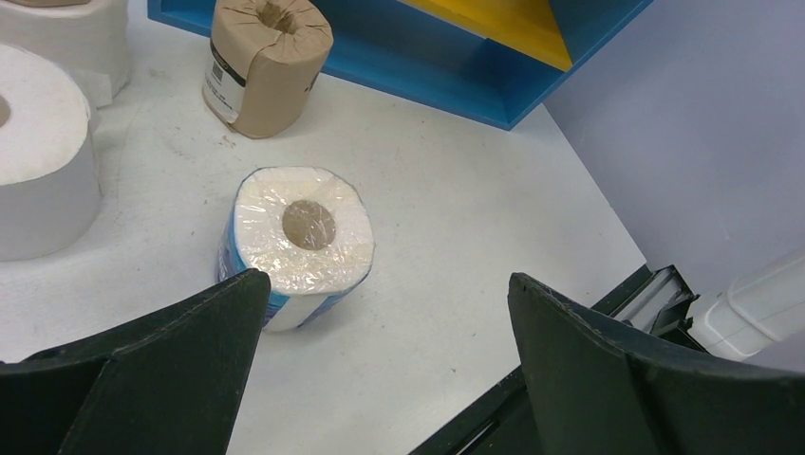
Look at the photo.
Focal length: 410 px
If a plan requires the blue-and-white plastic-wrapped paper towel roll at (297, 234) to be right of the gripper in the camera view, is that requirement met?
no
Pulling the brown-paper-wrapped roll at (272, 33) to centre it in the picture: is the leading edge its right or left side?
right
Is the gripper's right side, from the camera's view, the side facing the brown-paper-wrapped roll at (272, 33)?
no
